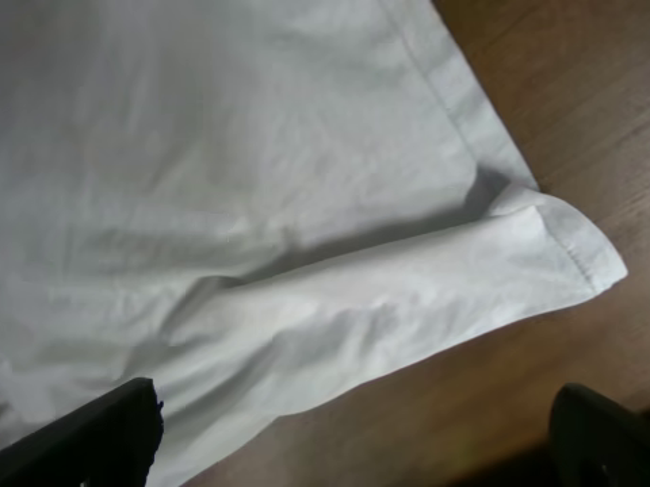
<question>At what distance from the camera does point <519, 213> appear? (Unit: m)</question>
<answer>Approx. 0.229 metres.</answer>
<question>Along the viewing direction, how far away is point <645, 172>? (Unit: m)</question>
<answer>Approx. 0.208 metres.</answer>
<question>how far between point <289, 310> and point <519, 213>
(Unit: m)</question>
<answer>Approx. 0.149 metres.</answer>
